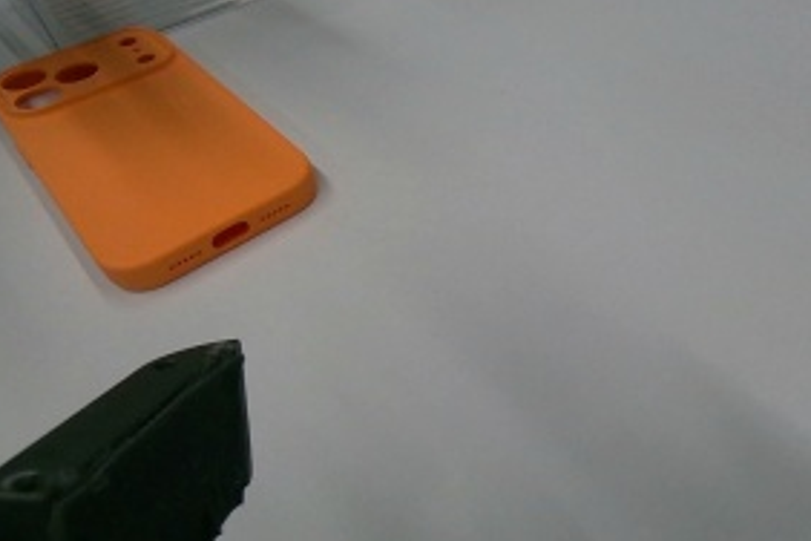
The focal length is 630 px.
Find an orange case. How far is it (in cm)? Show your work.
Position in the image: (173, 176)
Endpoints: (58, 203), (228, 89)
Size in pixels = √((228 - 58)² + (203 - 89)²) = 205 px
True size ≈ 7.7 cm
Distance from the camera = focal length · true size / size in pixels = 630 · 7.7 / 205 = 23.7 cm
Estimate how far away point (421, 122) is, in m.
0.249
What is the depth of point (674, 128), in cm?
23.7
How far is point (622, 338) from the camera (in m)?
0.176
